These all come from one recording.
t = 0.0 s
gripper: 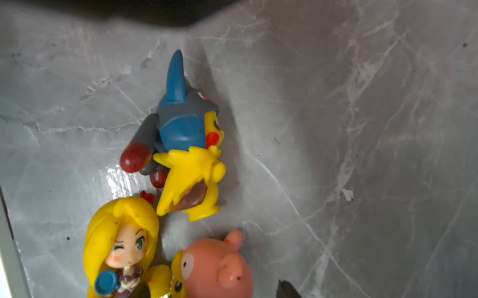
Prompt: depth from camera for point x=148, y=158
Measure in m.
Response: about 0.093 meters

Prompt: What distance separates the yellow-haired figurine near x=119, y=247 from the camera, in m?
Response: about 0.102 meters

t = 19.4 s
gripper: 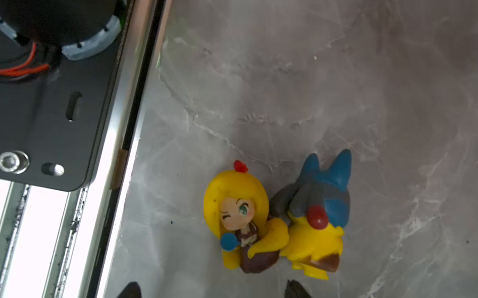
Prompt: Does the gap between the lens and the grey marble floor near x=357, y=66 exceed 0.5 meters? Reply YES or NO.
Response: NO

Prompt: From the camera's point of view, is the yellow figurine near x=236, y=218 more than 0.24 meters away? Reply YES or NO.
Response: NO

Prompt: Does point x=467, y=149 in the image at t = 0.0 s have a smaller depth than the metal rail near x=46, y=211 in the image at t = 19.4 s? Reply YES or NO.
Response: NO

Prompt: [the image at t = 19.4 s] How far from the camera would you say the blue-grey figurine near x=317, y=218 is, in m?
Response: about 0.121 meters

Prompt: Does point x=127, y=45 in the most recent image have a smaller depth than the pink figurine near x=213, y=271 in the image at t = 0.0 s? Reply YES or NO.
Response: NO

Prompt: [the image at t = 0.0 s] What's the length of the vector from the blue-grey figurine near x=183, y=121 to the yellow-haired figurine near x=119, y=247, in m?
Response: about 0.063 meters

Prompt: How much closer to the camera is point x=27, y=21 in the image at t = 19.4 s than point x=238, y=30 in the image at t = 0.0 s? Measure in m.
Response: 0.054 meters

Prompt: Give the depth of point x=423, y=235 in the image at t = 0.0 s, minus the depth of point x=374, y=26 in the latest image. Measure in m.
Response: -0.064 meters

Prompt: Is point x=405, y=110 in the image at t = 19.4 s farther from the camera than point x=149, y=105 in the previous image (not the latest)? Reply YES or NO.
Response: YES

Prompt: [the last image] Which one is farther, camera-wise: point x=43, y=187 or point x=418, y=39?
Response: point x=418, y=39

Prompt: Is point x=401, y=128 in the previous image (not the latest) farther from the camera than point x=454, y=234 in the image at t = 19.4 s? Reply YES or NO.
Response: NO

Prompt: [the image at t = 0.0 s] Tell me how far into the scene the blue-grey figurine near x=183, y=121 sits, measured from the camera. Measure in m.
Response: about 0.103 meters

